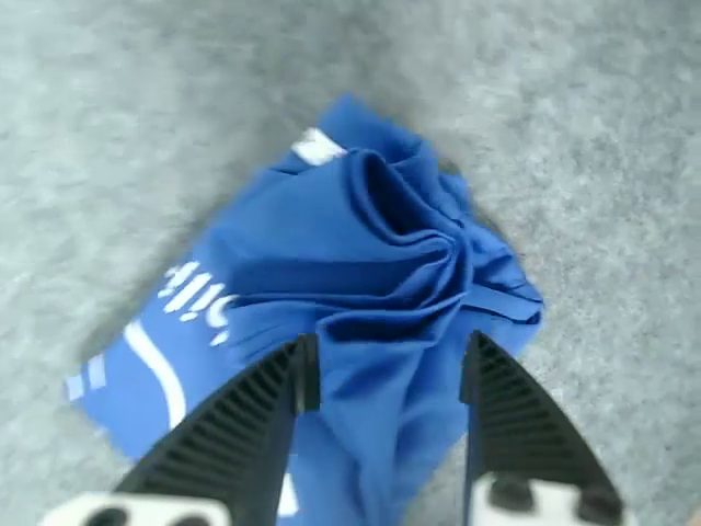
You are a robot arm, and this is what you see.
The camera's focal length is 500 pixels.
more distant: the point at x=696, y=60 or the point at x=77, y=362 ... point at x=77, y=362
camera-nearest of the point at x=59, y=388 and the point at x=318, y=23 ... point at x=318, y=23
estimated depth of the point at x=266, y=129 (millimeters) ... 163
